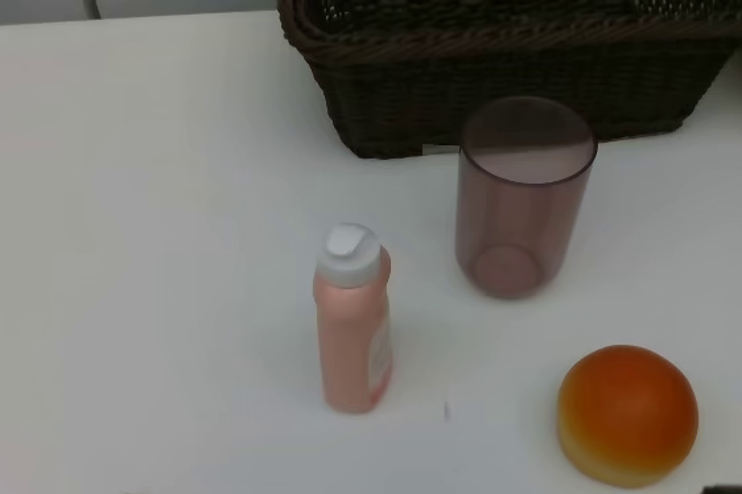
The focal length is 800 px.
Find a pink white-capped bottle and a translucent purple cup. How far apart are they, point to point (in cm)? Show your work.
Pink white-capped bottle: pixel (354, 324), depth ≈ 35.2 cm
Translucent purple cup: pixel (526, 198), depth ≈ 38.5 cm
Difference in the image plane ≈ 10.1 cm
Depth difference = 38.5 - 35.2 = 3.3 cm
Straight-line distance = sqrt(difference in the image plane^2 + depth difference^2) = sqrt(10.1^2 + 3.3^2) = 10.6 cm
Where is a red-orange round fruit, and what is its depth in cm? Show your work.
Location: (627, 414)
Edge pixels: (627, 345), (627, 488)
Size in pixels = 488 - 345 = 143 px
Real size ≈ 6.9 cm
Distance from the camera = focal length * real size / size in pixels = 800 * 6.9 / 143 = 38.6 cm
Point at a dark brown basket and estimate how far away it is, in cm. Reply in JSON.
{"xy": [506, 79], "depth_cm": 48.3}
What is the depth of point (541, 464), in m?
0.404
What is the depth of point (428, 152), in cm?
53.6
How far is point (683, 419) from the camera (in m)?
0.373
